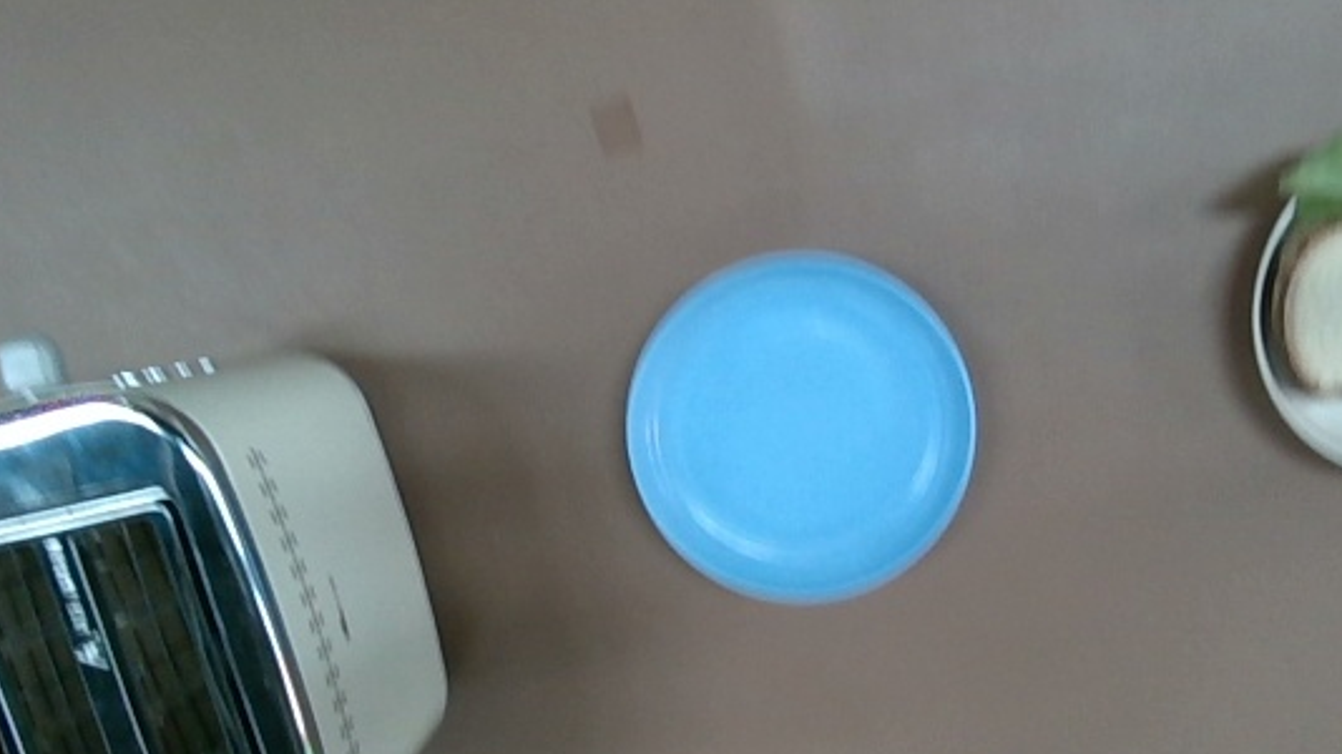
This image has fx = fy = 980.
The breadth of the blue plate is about 198 mm.
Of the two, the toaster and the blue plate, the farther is the blue plate.
